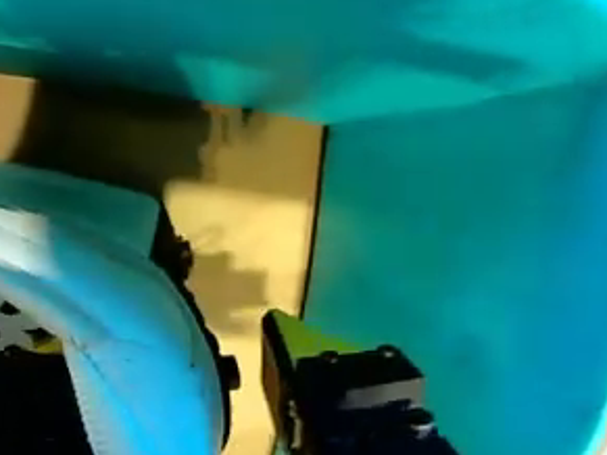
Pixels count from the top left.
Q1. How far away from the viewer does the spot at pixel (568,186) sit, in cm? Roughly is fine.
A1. about 8 centimeters

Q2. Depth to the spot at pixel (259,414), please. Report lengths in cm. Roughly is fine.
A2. about 19 centimeters

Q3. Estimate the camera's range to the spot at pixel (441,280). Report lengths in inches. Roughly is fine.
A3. about 5 inches

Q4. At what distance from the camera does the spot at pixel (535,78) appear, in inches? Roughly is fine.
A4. about 3 inches

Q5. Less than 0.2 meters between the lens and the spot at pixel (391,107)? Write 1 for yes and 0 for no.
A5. 1

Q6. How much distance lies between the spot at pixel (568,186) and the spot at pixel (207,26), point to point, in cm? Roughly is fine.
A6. about 8 centimeters

